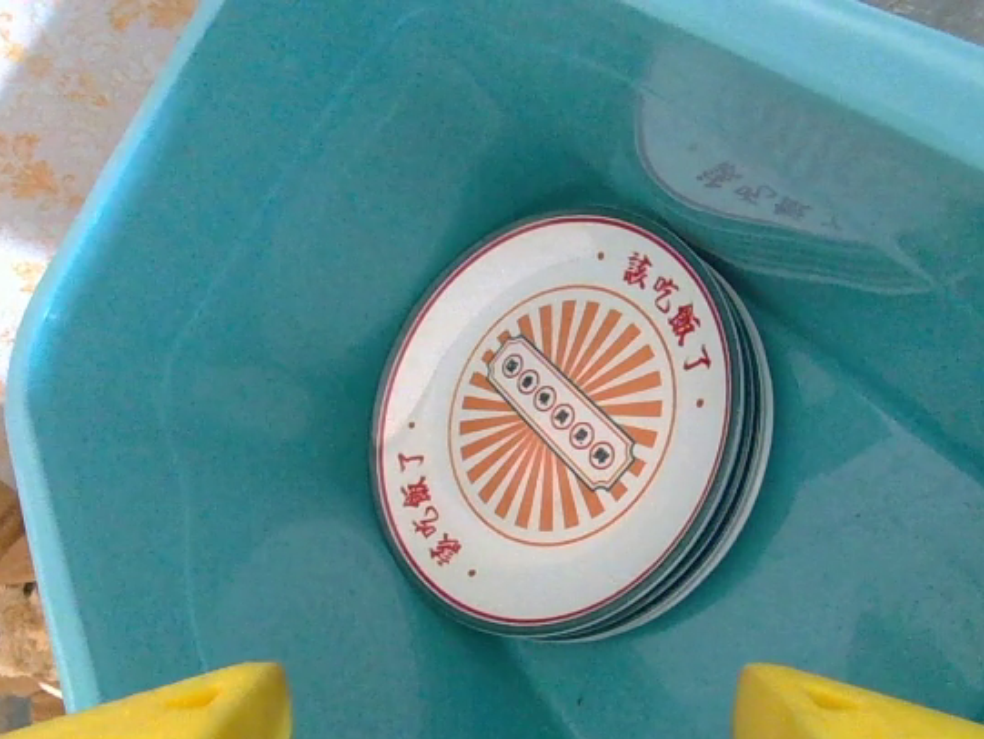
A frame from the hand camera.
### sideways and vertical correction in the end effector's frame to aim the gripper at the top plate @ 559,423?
2.0 cm to the right, 5.6 cm down

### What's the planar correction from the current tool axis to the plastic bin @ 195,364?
13.1 cm to the left, 3.1 cm down

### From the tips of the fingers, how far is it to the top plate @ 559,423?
about 21.2 cm

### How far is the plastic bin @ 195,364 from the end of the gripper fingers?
about 24.6 cm

